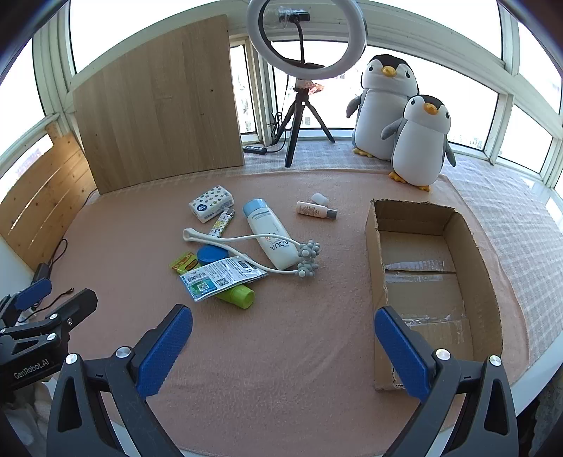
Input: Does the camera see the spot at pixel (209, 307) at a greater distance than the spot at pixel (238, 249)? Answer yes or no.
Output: no
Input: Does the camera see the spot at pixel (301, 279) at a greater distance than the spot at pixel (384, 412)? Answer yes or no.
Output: yes
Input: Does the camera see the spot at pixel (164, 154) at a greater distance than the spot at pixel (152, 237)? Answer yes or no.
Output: yes
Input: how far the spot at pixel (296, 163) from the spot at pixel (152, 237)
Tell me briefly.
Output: About 37.3 centimetres, straight-line.
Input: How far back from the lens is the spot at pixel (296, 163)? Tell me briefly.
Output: 50.8 centimetres or so.
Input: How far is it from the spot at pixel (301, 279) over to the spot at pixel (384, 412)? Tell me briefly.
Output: That's roughly 21.5 centimetres.
